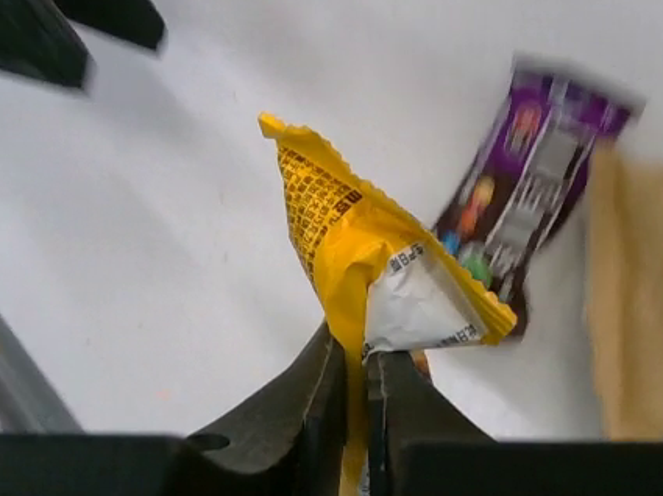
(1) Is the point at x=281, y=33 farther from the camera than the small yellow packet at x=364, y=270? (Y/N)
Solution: Y
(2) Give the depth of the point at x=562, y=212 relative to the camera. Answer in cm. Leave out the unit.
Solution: 25.8
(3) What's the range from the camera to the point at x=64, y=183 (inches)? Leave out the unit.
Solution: 15.3
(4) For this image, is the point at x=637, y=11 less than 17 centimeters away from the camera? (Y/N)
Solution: N
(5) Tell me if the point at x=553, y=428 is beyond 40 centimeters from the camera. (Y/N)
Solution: N
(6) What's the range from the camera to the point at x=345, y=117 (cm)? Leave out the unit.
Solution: 32.4
